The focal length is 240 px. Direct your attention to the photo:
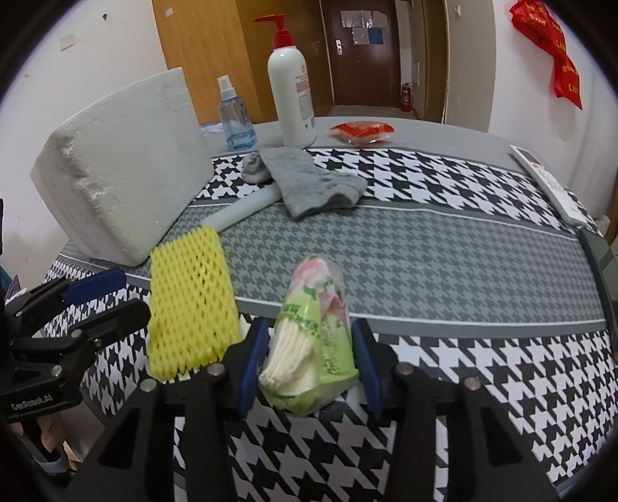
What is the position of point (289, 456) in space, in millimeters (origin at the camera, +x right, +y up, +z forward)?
(-10, -96, 88)

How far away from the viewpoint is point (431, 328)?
122 millimetres

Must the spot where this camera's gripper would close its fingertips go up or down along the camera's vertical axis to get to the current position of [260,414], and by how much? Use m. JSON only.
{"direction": "down", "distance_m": 0.044}

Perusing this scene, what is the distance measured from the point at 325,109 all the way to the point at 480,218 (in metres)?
3.118

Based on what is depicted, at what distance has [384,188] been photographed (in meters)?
0.214

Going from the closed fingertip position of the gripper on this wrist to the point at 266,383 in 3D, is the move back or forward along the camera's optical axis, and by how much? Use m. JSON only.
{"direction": "back", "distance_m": 0.043}

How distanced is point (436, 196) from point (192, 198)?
0.881ft

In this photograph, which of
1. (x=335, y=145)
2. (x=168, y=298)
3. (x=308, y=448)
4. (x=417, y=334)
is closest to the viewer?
(x=308, y=448)

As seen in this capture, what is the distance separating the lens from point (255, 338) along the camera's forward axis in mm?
98

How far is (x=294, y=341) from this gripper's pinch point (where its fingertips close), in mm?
37

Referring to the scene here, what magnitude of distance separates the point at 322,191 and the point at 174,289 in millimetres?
145

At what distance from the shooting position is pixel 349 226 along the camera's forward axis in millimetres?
185

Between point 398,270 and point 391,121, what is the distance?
1.096 ft

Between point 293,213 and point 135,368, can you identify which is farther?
point 293,213

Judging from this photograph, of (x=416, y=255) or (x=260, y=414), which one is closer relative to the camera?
(x=260, y=414)

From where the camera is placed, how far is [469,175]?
21.9 cm

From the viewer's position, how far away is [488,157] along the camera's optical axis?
9.81 inches

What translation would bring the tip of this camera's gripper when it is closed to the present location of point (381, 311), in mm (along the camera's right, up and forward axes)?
(42, 8, 6)

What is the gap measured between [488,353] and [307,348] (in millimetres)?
109

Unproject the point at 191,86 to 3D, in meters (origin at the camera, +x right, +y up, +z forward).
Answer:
(-0.753, 1.126, 1.056)

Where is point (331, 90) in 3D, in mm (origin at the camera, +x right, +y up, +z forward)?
(335, 2599, 2859)

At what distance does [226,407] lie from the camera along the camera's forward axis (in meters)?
0.064

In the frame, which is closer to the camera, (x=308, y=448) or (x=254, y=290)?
(x=308, y=448)

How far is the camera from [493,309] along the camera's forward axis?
12.0cm

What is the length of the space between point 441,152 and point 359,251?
8.69 inches

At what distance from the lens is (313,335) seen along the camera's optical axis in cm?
9.5

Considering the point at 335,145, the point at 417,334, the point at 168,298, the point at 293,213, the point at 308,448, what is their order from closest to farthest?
the point at 308,448 → the point at 417,334 → the point at 168,298 → the point at 293,213 → the point at 335,145
